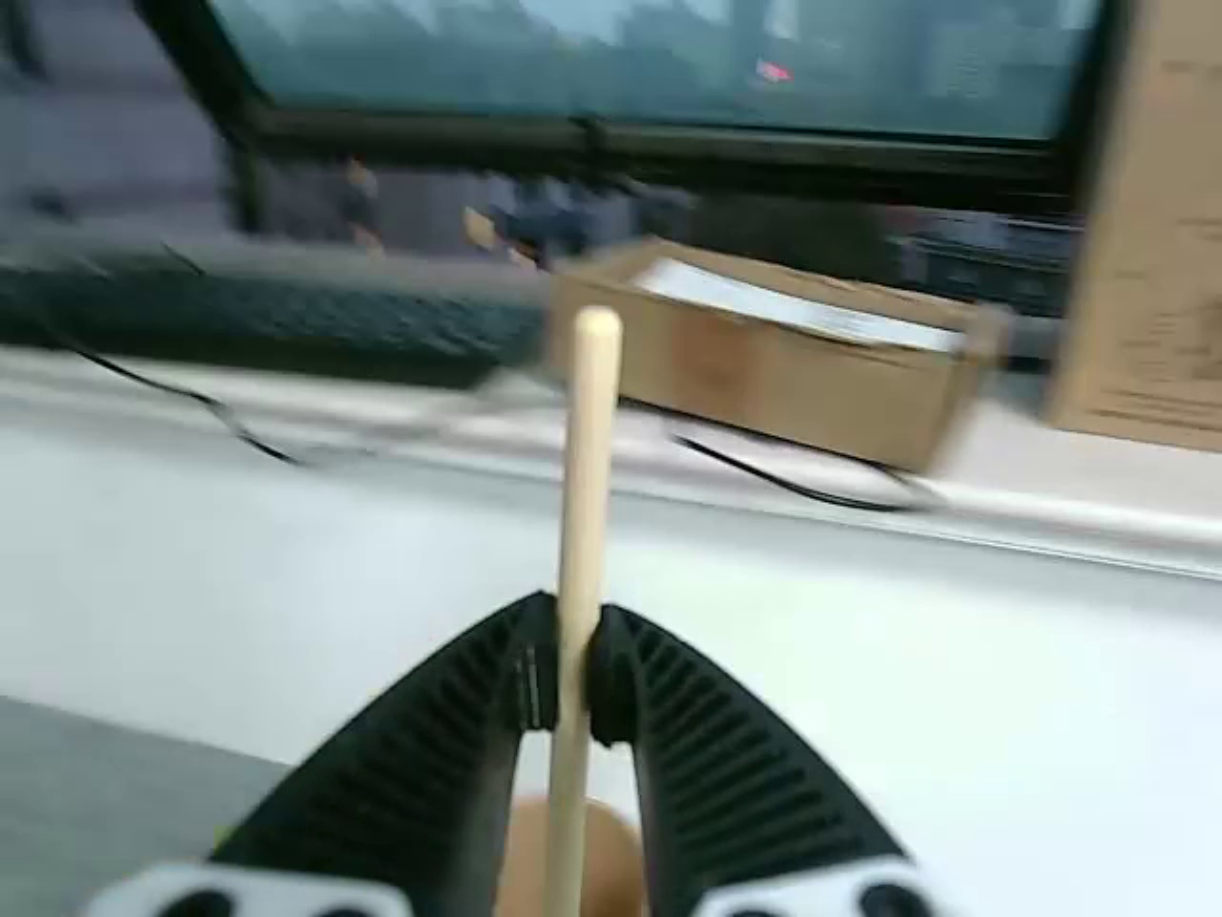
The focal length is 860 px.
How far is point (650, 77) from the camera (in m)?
0.749
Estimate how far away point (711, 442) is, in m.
0.370
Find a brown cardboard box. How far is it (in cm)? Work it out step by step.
Position in the image: (812, 363)
Endpoints: (554, 307), (971, 393)
Size in pixels = sqrt((971 - 554)^2 + (393 - 307)^2) = 426 px
True size ≈ 17.9 cm
Depth = focal length * true size / size in pixels = 860 * 17.9 / 426 = 36.1 cm
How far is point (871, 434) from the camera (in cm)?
34.3
